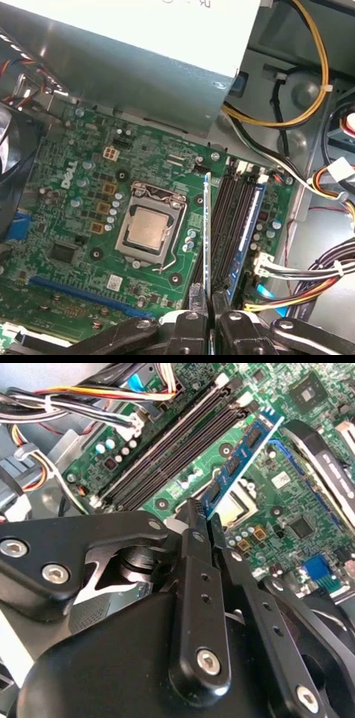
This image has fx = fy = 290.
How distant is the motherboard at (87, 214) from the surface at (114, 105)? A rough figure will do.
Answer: 10 centimetres.
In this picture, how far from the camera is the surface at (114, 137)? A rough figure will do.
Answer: 27 centimetres.
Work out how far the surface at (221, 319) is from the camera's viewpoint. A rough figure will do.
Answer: 10 centimetres.
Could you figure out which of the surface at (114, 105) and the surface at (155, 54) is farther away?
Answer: The surface at (114, 105).
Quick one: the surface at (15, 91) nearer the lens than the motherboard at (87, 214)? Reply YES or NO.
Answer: YES.
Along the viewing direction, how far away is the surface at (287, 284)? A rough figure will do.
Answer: 28 centimetres.
